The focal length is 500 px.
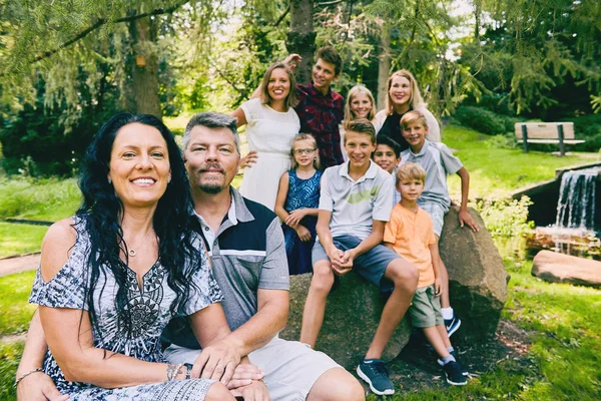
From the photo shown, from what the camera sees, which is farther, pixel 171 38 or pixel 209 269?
pixel 171 38

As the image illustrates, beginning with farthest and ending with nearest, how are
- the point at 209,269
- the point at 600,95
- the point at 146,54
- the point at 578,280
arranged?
1. the point at 146,54
2. the point at 578,280
3. the point at 600,95
4. the point at 209,269

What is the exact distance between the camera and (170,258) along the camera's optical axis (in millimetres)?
2082

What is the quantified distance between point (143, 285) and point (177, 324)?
364mm

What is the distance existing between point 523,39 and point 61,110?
46.3ft

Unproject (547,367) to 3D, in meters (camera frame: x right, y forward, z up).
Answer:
(1.91, 3.83, -1.29)

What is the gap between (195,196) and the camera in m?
2.52

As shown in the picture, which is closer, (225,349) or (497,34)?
(225,349)

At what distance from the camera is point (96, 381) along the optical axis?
1.86m

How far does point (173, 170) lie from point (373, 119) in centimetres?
274

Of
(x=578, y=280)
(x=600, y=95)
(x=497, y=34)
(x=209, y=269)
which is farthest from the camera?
(x=497, y=34)

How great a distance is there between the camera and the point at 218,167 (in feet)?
8.01

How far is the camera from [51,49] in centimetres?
366

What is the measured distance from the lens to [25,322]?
15.2 feet

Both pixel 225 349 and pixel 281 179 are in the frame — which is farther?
pixel 281 179

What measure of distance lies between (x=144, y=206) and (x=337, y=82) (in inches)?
344

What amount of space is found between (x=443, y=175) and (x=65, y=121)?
11.3m

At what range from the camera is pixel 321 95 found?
173 inches

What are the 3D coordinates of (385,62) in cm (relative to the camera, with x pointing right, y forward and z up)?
(196, 1151, 319)

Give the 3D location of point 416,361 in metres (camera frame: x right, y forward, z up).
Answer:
(0.91, 3.93, -1.27)

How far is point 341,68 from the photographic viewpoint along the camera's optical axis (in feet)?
14.5

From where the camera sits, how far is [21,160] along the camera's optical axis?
1467 centimetres

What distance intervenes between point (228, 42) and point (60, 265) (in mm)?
11858
